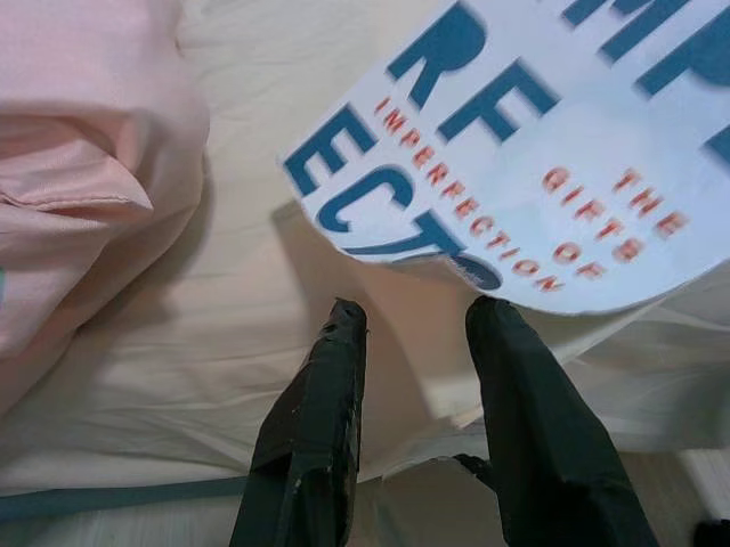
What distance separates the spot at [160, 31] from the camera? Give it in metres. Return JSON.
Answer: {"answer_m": 0.155}
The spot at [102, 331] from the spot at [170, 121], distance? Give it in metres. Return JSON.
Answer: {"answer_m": 0.135}
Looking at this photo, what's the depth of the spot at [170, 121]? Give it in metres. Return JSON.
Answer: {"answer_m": 0.149}
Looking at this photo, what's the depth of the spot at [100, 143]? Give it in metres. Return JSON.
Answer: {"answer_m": 0.141}
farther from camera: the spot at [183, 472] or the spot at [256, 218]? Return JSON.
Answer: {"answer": "spot at [183, 472]"}
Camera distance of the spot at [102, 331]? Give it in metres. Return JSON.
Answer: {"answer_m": 0.234}
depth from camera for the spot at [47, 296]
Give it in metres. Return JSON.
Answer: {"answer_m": 0.150}
